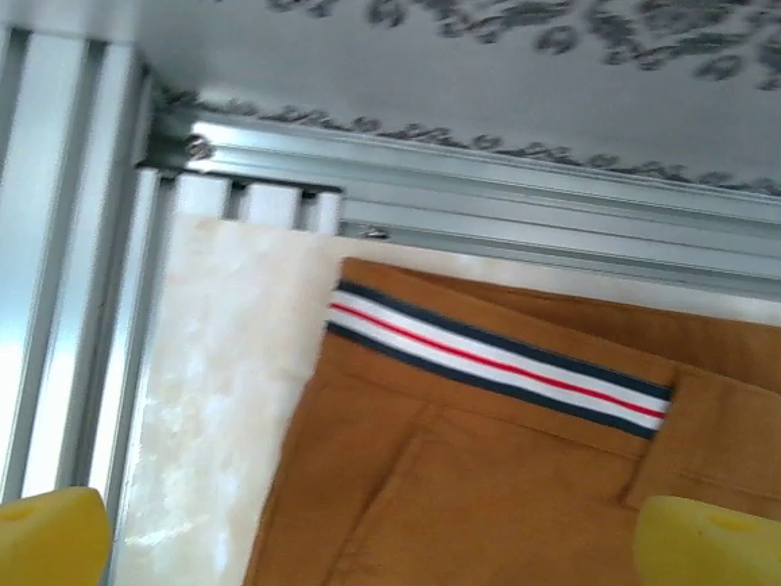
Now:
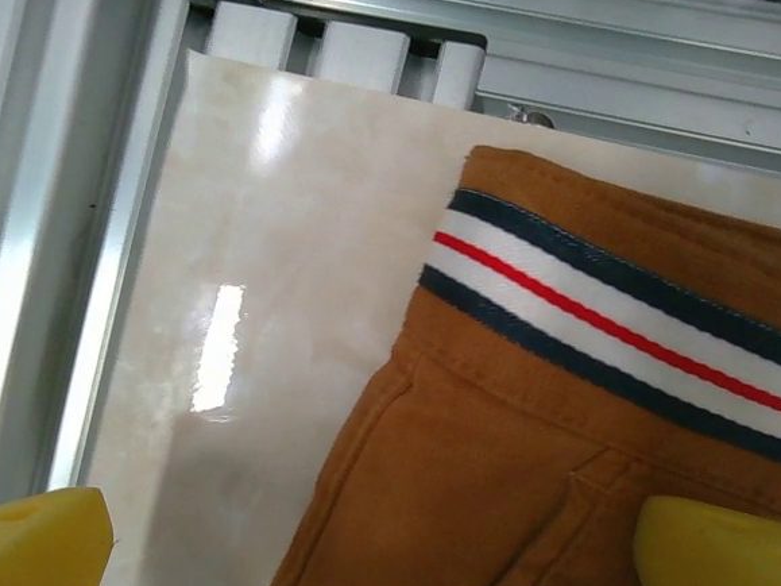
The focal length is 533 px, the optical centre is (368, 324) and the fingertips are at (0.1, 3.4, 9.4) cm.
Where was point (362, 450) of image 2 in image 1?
[306, 424]
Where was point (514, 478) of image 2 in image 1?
[389, 424]
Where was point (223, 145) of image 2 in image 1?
[199, 265]
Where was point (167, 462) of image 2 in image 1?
[184, 457]
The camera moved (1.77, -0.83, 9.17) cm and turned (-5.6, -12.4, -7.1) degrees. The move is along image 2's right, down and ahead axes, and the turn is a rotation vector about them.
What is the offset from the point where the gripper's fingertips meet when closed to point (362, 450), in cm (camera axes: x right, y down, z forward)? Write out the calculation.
In image 1: (306, 424)
Lens distortion: small
Corrected for the turn = (306, 424) rotated by (5.6, 12.4, 7.1) degrees = (413, 369)
Shift in y = 369 − 450 = -81 px
Pixels from centre = 369 − 324 = 45 px
Depth = (focal length × move down − pixels from centre × move ahead) / shift = (533 × (-0.83) − 45 × 9.17) / (-81) = (-442.39 − 412.65) / (-81) = -855.04 / (-81) = 10.6 cm
Right of the camera = (x − centre x) × depth / focal length = (362 − 368) × 10.6 / 533 = -0.1 cm
Down from the camera = (y − centre y) × depth / focal length = (450 − 324) × 10.6 / 533 = 2.5 cm
Offset = (right, down, depth) − fingertips = (-0.1, 2.5, 10.6) − (0.1, 3.4, 9.4) = (-0.2, -0.9, 1.2) cm
Would closing now pinch that exact spot? no
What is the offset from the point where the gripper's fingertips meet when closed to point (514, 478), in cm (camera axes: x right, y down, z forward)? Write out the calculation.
In image 1: (389, 424)
Lens distortion: small
Corrected for the turn = (389, 424) rotated by (5.6, 12.4, 7.1) degrees = (496, 382)
Shift in y = 382 − 478 = -96 px
Pixels from centre = 382 − 324 = 58 px
Depth = (focal length × move down − pixels from centre × move ahead) / shift = (533 × (-0.83) − 58 × 9.17) / (-96) = (-442.39 − 531.86) / (-96) = -974.25 / (-96) = 10.1 cm
Right of the camera = (x − centre x) × depth / focal length = (514 − 368) × 10.1 / 533 = 2.8 cm
Down from the camera = (y − centre y) × depth / focal length = (478 − 324) × 10.1 / 533 = 2.9 cm
Offset = (right, down, depth) − fingertips = (2.8, 2.9, 10.1) − (0.1, 3.4, 9.4) = (2.7, -0.5, 0.7) cm
Would closing now pinch that exact spot? maybe
